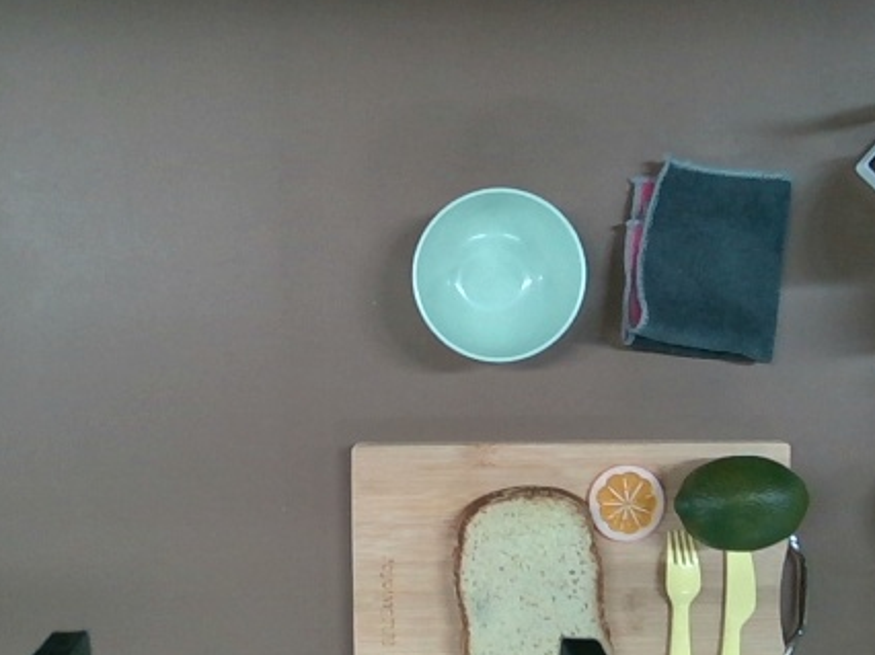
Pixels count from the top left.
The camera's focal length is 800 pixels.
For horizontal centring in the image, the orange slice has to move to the left.
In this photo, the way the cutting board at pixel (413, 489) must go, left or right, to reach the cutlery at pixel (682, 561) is right.
